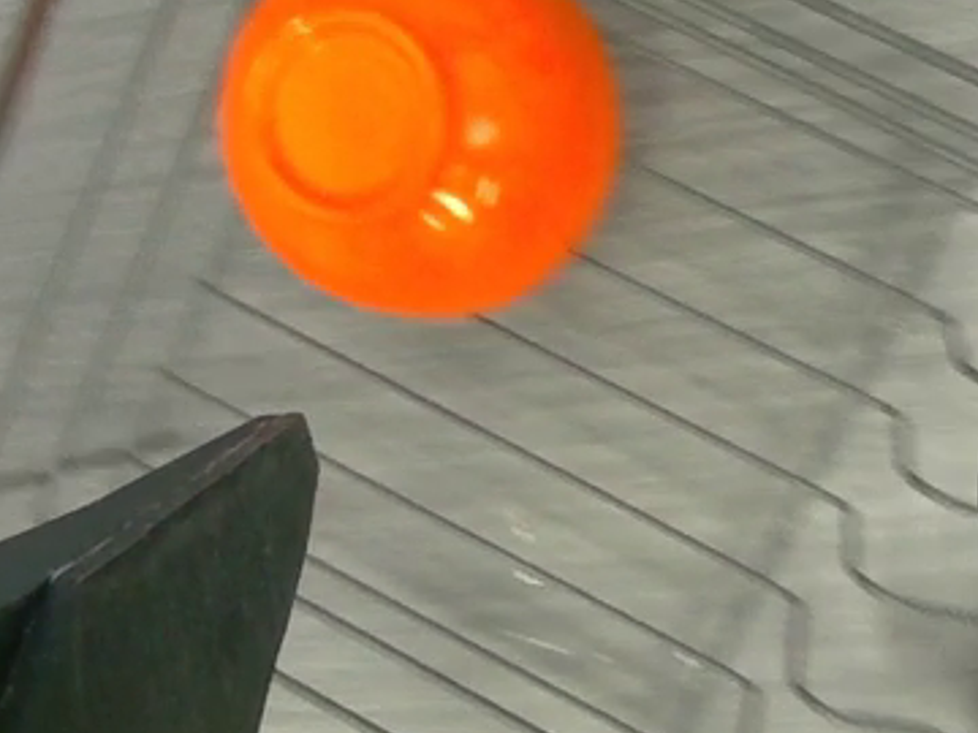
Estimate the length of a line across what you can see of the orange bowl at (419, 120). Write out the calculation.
Actual size: about 10.2 cm
Edge pixels: (218, 123), (618, 123)
Size in the image = 618 - 218 = 400 px
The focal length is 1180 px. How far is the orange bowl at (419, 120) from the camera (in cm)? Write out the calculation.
Depth = focal length * actual size / size in the image = 1180 * 10.2 / 400 = 30.1 cm
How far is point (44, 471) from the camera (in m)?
0.40
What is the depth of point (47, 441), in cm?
39.4
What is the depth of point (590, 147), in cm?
30.9
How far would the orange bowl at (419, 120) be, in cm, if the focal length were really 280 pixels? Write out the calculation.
Depth = focal length * actual size / size in the image = 280 * 10.2 / 400 = 7.1 cm
